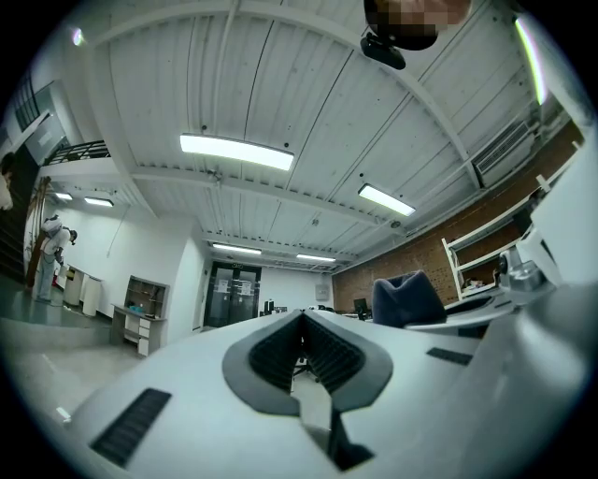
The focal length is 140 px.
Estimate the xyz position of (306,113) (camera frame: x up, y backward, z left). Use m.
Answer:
(1.349, -1.202, -0.075)

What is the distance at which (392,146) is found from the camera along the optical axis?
1.437 m

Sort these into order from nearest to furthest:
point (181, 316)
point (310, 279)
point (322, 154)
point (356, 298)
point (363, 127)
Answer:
point (363, 127), point (322, 154), point (181, 316), point (356, 298), point (310, 279)

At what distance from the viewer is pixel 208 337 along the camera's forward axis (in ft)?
0.216

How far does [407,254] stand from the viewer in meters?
3.001

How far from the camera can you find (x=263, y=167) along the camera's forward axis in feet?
5.974

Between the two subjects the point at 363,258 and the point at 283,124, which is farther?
the point at 363,258

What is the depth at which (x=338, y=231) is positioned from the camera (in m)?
3.421

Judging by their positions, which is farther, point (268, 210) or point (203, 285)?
point (203, 285)

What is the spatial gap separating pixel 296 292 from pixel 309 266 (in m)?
1.061

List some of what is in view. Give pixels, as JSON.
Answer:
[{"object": "cloth", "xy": [408, 297]}]

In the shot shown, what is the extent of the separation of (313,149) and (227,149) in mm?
1016

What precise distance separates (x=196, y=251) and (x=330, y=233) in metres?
3.403

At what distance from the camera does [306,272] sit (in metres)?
5.310

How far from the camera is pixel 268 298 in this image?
4.486 meters

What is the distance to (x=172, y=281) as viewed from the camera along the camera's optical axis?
2022 millimetres

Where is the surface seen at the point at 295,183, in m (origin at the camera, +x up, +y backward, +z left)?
(0.872, -2.098, 0.051)

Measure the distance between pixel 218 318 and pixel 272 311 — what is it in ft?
8.497
